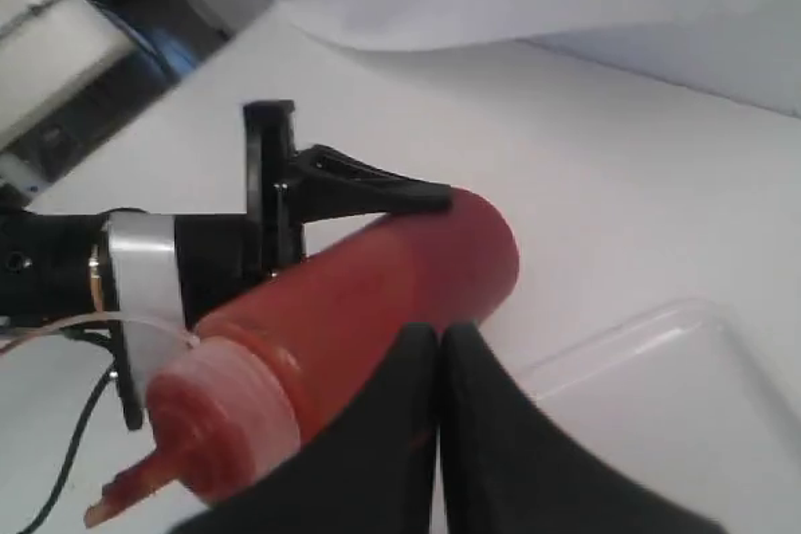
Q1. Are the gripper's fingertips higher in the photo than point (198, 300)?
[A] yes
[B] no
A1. B

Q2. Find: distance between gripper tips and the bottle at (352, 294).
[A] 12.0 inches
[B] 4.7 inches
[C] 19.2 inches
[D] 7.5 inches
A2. B

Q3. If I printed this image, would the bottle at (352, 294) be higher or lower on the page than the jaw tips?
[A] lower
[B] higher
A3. B

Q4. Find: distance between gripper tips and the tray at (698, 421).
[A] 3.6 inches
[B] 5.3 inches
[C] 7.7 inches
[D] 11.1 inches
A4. D

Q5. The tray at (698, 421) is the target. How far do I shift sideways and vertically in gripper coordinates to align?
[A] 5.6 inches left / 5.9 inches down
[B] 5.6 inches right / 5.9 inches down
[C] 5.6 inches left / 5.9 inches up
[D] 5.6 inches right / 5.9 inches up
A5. B

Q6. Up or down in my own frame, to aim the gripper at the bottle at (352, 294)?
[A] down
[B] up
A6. A

